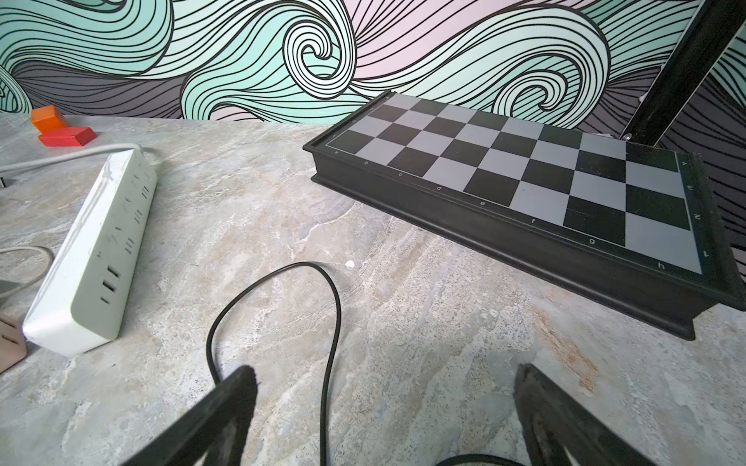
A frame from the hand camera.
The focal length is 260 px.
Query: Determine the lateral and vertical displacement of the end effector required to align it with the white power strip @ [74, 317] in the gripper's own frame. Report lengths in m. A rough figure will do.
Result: left 0.20 meters; down 0.03 meters
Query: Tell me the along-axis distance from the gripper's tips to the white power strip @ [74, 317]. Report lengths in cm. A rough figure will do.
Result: 6 centimeters
